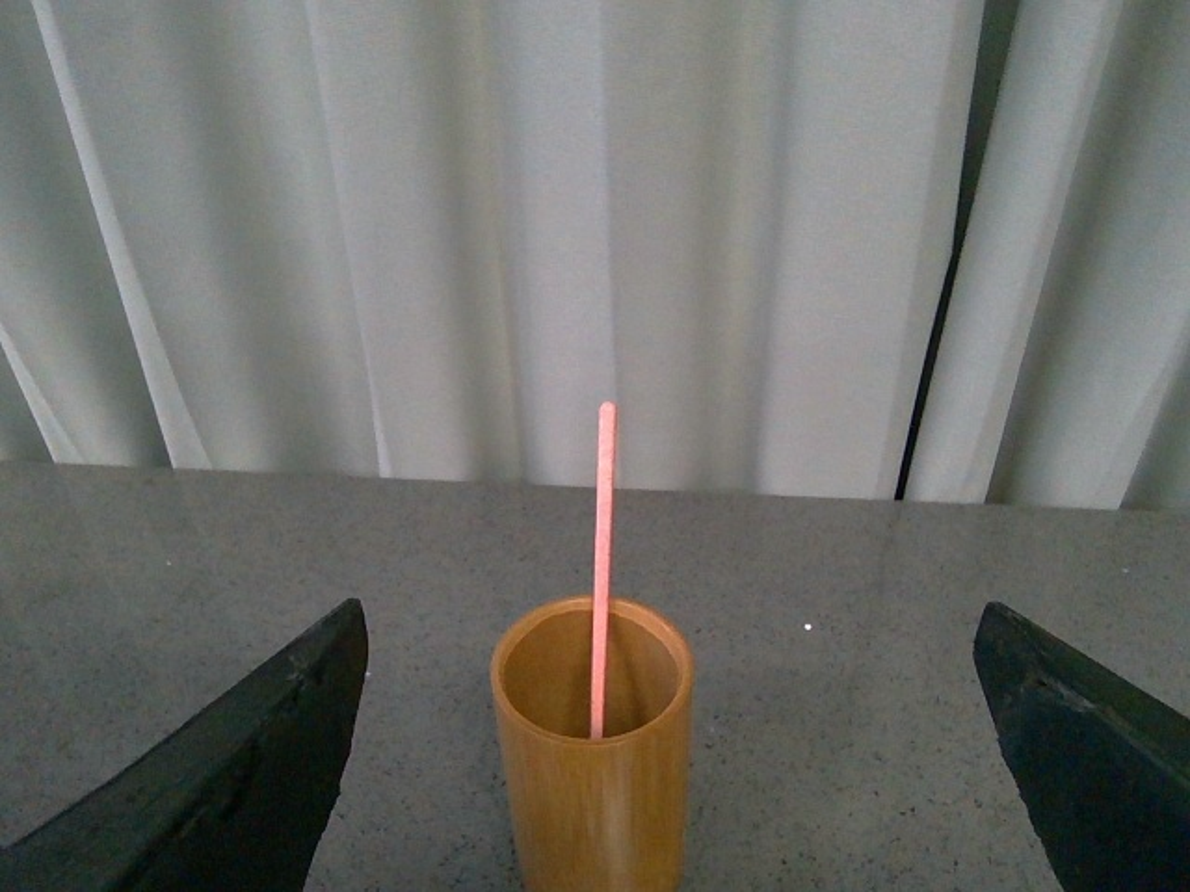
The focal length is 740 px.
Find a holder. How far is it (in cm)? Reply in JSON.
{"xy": [592, 790], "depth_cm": 27.3}
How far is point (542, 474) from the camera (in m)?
0.673
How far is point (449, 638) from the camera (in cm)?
49.6
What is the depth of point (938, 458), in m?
0.615
